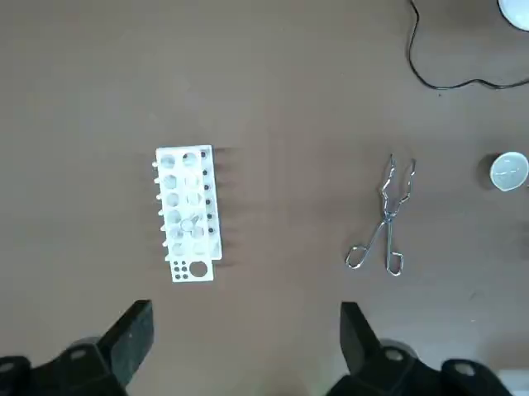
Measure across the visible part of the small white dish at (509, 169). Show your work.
Actual size ≈ 6.7 cm
Opposite edges: (509, 152), (509, 190)
Apparent size = 190 − 152 = 38 px
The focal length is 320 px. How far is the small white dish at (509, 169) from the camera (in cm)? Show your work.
Depth = focal length × actual size / apparent size = 320 × 6.7 / 38 = 56.4 cm
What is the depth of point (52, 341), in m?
0.690
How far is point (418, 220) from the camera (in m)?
0.605
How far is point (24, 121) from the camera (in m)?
0.583
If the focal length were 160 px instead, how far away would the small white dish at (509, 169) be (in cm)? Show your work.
Depth = focal length × actual size / apparent size = 160 × 6.7 / 38 = 28.2 cm
